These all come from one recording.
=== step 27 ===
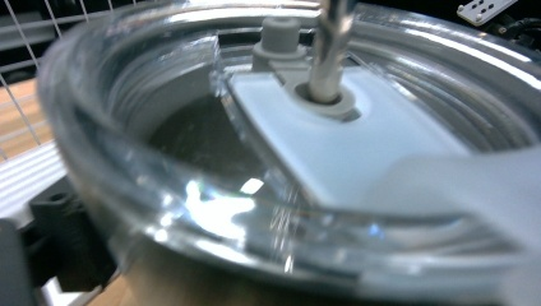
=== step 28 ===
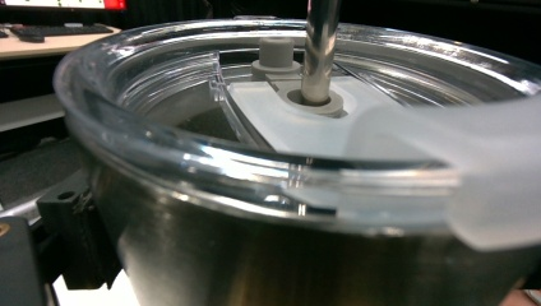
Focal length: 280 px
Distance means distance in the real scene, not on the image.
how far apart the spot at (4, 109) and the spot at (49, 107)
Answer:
18.7 cm.
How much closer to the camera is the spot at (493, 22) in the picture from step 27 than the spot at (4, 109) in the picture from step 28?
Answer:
116.6 cm.
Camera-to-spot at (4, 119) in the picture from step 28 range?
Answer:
146.5 cm.
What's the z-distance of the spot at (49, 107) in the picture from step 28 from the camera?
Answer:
160.3 cm.
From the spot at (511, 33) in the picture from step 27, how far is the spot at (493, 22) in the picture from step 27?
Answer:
2.2 cm.
